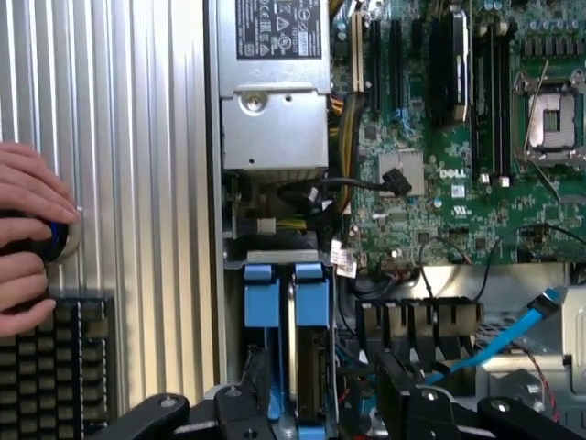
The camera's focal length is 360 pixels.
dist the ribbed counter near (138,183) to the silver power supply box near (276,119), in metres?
0.229 m.
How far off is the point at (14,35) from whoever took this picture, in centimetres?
37.9 cm.
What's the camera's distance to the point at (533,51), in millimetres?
358 mm.
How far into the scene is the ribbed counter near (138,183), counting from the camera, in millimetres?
383 mm.
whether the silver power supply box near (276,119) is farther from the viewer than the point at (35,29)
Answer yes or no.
No.
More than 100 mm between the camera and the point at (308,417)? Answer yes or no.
Yes.
